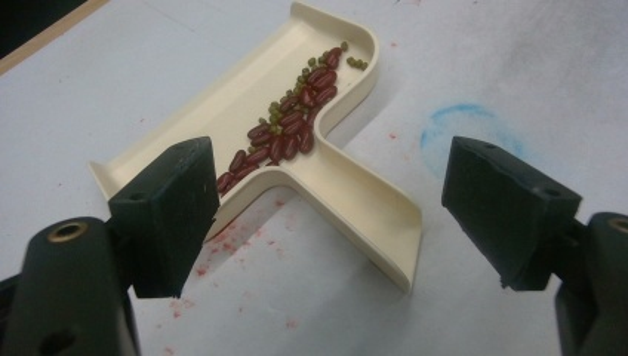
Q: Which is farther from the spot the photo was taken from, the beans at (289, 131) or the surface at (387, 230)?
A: beans at (289, 131)
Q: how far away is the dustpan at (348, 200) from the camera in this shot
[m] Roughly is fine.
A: 0.16
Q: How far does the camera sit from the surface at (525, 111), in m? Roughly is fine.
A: 0.16
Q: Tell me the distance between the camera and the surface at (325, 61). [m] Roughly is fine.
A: 0.21
